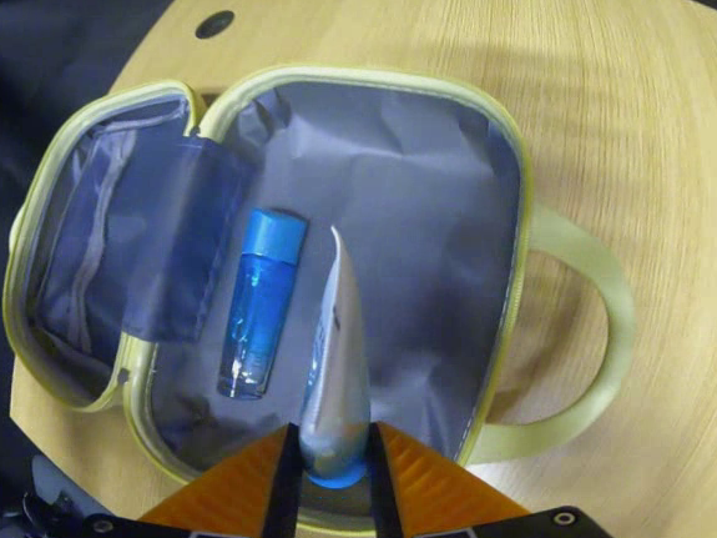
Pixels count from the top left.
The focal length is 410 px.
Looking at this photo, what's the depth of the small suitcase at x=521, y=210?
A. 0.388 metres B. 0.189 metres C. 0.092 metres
B. 0.189 metres
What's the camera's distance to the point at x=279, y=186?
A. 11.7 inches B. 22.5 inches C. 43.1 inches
A. 11.7 inches
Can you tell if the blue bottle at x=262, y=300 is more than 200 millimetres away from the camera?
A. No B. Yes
B. Yes
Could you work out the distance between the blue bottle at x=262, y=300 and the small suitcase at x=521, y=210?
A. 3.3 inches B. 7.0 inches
B. 7.0 inches
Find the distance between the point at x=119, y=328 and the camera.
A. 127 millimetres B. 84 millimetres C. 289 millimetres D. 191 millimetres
C. 289 millimetres
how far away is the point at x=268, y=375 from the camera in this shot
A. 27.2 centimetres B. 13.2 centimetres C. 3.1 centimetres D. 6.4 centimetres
A. 27.2 centimetres
